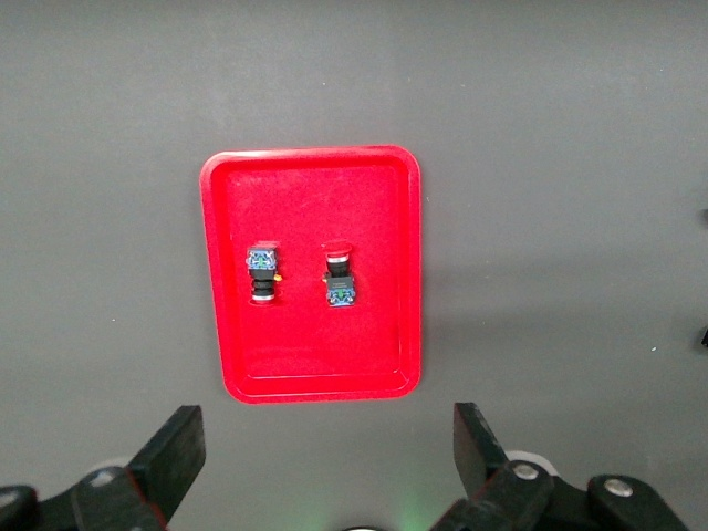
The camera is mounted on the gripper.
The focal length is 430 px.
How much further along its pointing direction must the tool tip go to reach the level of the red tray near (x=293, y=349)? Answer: 42.6 cm
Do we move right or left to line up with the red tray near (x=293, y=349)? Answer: Left
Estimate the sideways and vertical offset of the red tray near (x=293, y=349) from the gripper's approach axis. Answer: 7.9 cm left; 8.5 cm down
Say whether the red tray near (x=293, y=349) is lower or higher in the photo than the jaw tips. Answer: Higher
